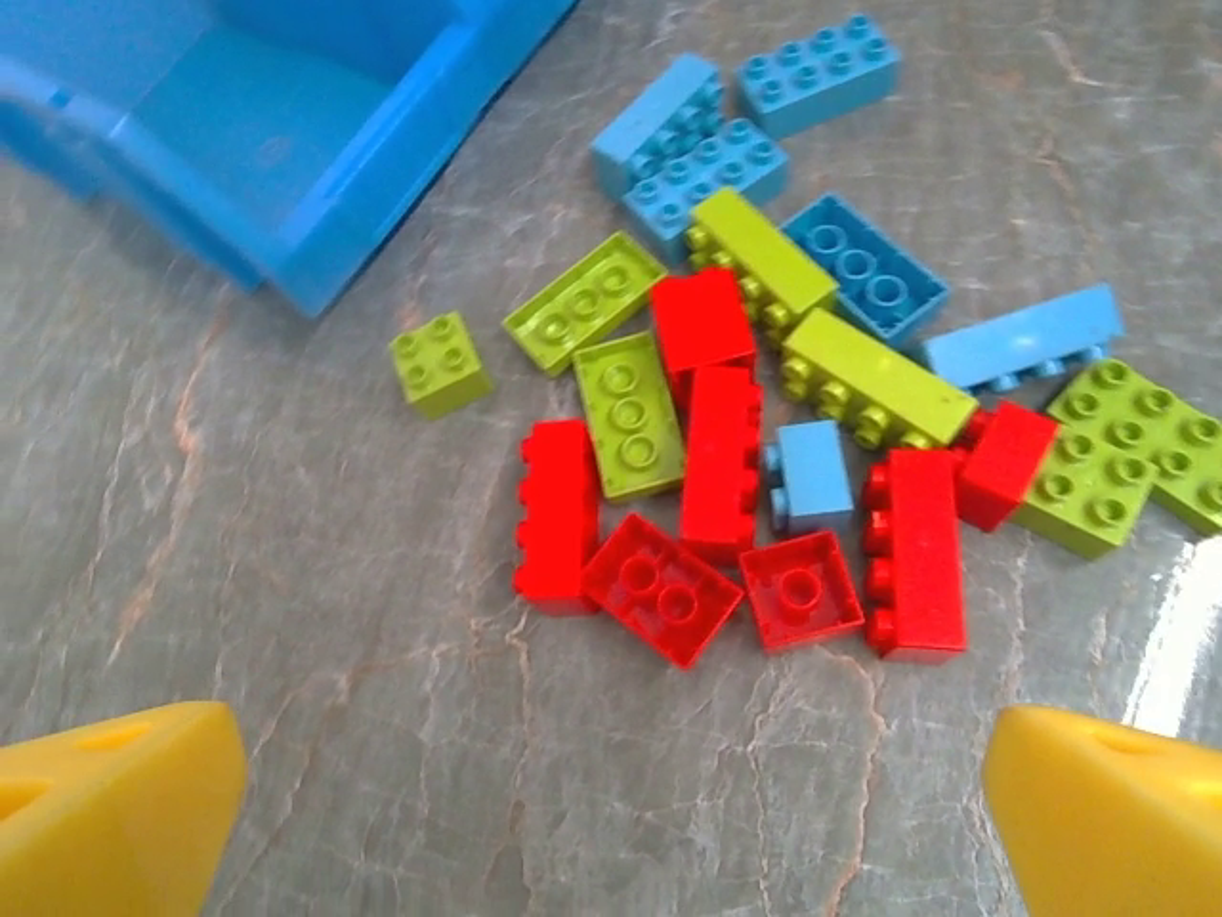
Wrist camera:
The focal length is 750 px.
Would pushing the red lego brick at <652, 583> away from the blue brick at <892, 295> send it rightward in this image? No
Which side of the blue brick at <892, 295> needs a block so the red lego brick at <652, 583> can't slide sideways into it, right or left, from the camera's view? Left
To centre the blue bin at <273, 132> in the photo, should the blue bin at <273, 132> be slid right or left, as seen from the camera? Right
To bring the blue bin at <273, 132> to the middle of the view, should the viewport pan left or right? Left
